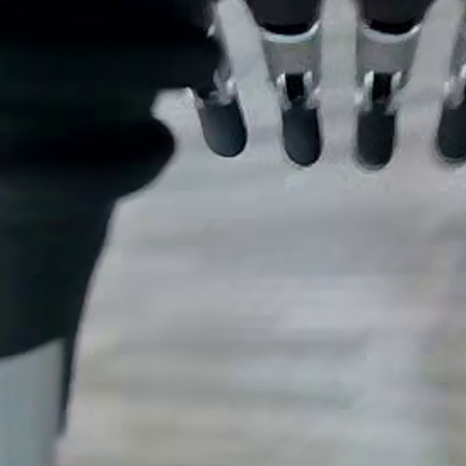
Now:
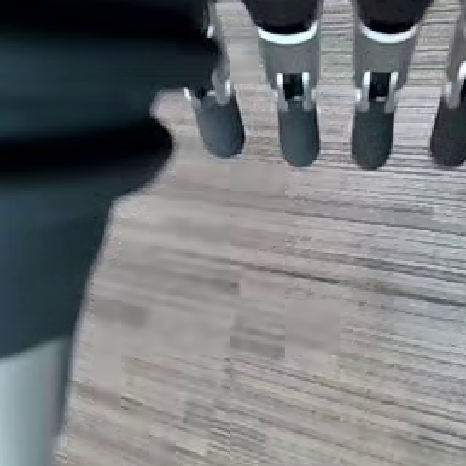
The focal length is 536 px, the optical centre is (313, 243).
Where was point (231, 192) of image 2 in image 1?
[218, 342]
